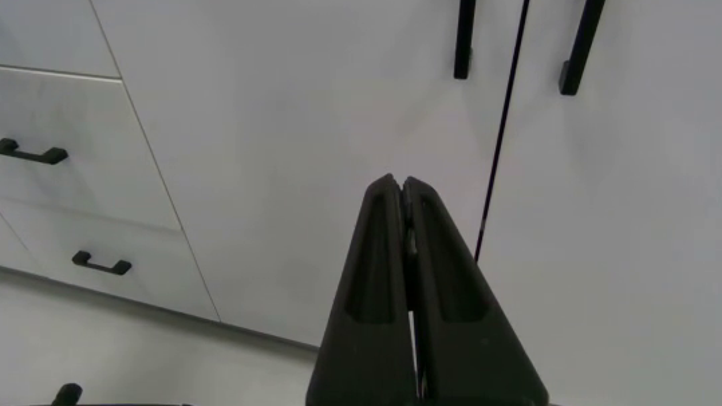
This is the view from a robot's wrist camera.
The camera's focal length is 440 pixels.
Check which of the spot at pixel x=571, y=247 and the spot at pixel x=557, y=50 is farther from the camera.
spot at pixel x=571, y=247
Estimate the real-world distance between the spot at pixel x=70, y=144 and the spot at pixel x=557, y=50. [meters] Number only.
0.544
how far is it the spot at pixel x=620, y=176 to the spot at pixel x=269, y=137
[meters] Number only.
0.314
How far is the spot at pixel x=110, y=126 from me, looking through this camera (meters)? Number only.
0.491
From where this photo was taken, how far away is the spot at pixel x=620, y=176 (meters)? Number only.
0.336
